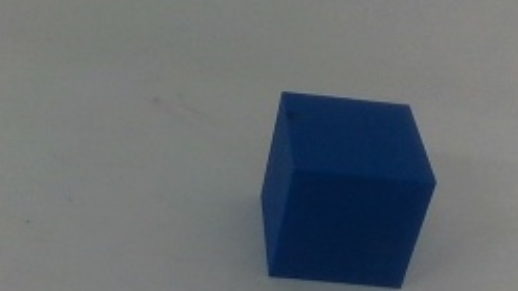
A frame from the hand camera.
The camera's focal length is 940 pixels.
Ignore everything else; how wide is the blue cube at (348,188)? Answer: 0.065 metres
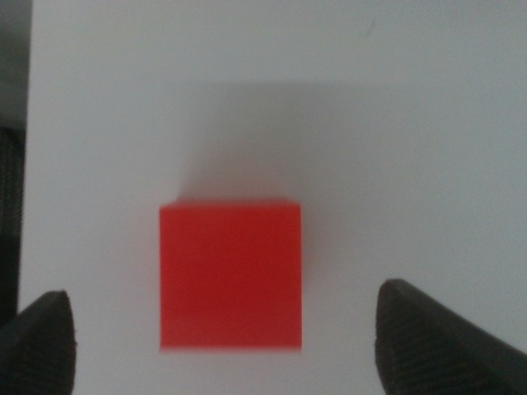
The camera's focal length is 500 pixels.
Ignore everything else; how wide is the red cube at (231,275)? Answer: 0.049 metres
